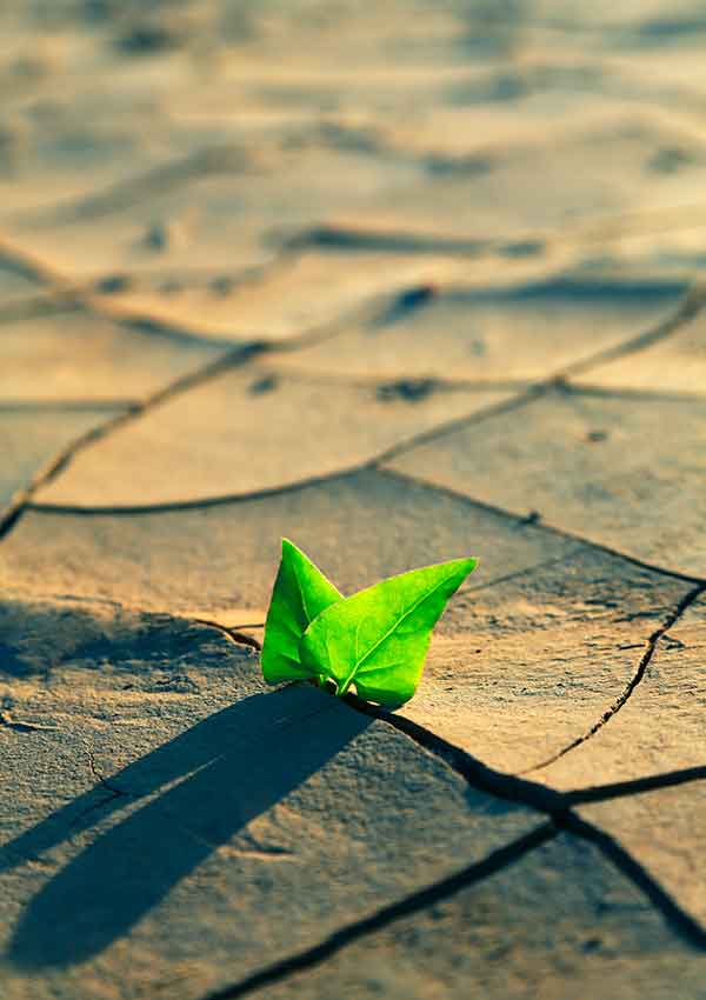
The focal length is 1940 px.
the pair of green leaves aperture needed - 0.045 meters
